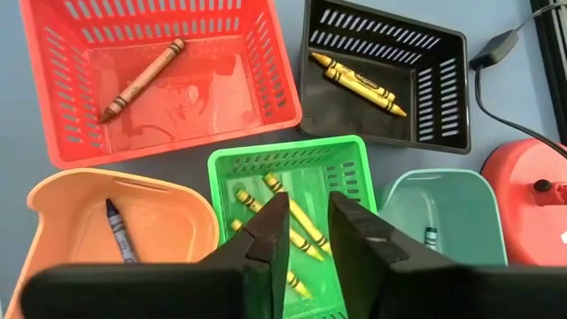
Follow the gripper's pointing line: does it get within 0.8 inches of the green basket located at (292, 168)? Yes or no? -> no
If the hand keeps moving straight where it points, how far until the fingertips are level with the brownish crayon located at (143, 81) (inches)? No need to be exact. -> approximately 5 inches
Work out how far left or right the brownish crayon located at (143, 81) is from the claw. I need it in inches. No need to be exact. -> left: 5 inches
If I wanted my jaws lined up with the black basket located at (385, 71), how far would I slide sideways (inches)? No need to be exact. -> right: 4 inches
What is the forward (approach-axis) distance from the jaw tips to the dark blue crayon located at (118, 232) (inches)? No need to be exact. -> approximately 3 inches
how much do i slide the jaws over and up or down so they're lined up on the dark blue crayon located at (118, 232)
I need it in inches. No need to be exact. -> left: 5 inches, down: 3 inches
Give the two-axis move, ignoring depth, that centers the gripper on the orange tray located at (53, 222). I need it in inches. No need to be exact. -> left: 6 inches, down: 2 inches
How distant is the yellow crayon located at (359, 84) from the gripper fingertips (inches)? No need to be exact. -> approximately 8 inches
